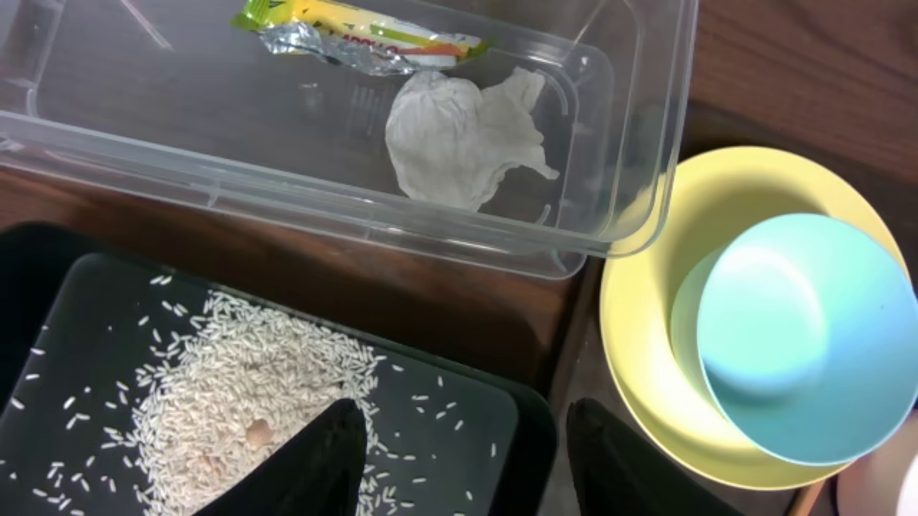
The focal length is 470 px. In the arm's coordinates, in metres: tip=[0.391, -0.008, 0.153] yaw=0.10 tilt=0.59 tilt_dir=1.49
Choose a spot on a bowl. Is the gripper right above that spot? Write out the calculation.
Bowl: at (798, 344)
Spot straight below the gripper: (425, 360)
Error right in the picture ≈ 0.217 m
Error up in the picture ≈ 0.008 m
Picture right, in the arm's axes = (cos(yaw), sin(yaw)) = (cos(0.10), sin(0.10)) = (0.995, 0.100)
Picture up, in the arm's axes = (-sin(yaw), cos(yaw)) = (-0.100, 0.995)
Move = error right * picture right + error up * picture up = 0.217 * (0.995, 0.100) + 0.008 * (-0.100, 0.995) = (0.215, 0.030) m
New position = tip + move = (0.391, -0.008) + (0.215, 0.030) = (0.606, 0.022) m
Length of the move = sqrt(0.215^2 + 0.030^2) = 0.217 m
Lined up (within 0.02 m)? 0.217 >= 0.02, so no
